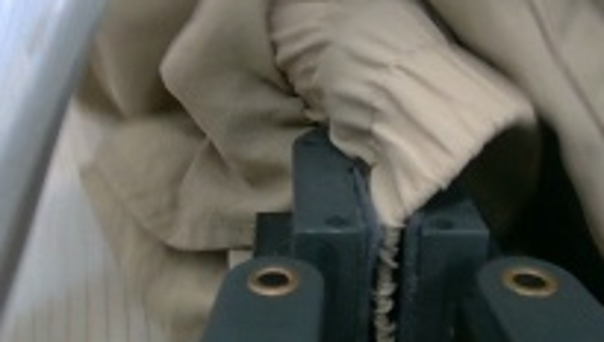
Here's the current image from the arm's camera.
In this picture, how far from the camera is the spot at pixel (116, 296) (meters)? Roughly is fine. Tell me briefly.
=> The camera is 0.22 metres from the spot at pixel (116, 296).
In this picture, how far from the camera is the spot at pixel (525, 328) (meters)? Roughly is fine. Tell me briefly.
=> The camera is 0.07 metres from the spot at pixel (525, 328).
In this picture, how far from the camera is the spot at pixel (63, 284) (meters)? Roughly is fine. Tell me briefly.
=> The camera is 0.22 metres from the spot at pixel (63, 284).
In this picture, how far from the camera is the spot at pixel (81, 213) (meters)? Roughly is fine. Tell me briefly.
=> The camera is 0.23 metres from the spot at pixel (81, 213).
